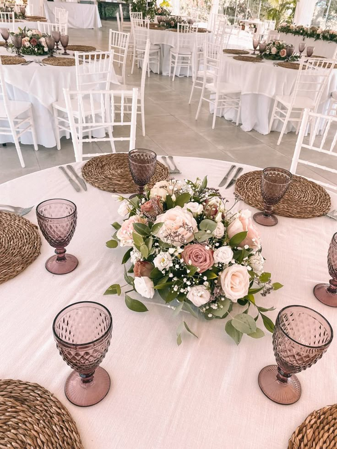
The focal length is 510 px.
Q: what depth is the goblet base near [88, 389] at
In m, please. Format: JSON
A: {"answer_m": 0.921}
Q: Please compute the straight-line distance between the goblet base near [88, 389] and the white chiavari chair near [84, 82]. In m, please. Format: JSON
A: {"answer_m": 2.507}
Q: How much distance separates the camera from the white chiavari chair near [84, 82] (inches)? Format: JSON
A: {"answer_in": 122.4}
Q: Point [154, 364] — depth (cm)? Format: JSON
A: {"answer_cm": 97.2}
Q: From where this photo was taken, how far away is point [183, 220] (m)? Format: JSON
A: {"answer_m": 1.012}
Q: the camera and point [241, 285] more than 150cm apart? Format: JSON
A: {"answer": false}
